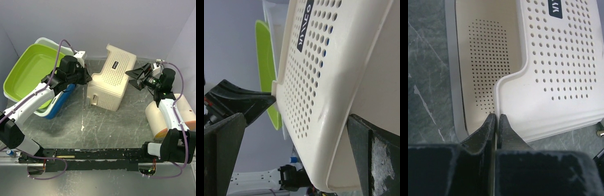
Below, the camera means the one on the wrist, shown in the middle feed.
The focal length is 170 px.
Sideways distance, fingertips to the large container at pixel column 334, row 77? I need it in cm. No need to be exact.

right: 3 cm

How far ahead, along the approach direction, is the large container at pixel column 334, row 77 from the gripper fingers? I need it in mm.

12 mm

